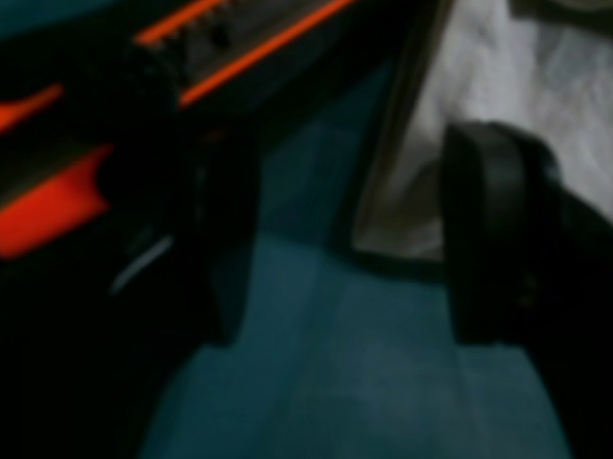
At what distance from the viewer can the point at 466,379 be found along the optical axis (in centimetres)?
15.4

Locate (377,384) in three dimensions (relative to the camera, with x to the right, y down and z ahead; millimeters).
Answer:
(21, 44, 149)

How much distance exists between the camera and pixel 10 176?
0.360 ft

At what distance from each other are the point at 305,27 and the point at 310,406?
0.100 meters

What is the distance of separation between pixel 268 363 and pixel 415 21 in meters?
0.098

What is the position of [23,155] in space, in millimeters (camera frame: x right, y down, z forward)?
(-56, -15, 110)

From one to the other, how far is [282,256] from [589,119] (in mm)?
97

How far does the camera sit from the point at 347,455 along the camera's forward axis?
15.2cm

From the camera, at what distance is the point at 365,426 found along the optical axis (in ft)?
0.496

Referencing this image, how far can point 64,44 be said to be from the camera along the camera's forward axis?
106mm

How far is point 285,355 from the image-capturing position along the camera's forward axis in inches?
5.62

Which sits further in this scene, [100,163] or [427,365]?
[427,365]

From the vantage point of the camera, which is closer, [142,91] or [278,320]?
[142,91]

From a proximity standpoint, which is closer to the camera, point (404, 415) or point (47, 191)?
point (47, 191)

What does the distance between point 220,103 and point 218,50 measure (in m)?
0.011

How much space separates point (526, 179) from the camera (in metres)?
0.078

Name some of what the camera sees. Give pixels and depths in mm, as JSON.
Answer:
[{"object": "orange box cutter", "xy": [280, 0], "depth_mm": 114}]

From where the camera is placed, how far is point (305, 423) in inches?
5.81
